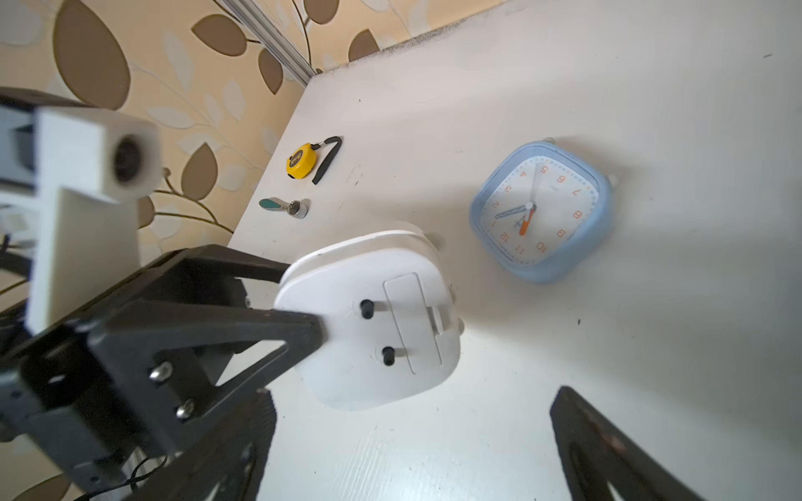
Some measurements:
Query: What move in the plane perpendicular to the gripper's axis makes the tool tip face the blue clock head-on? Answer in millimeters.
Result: right 100 mm / up 12 mm
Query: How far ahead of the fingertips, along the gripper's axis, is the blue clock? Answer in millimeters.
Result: ~143 mm
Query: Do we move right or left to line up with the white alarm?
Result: left
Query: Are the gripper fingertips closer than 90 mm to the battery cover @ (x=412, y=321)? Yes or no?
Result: yes
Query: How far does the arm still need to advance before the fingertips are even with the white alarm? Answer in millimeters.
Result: ~46 mm
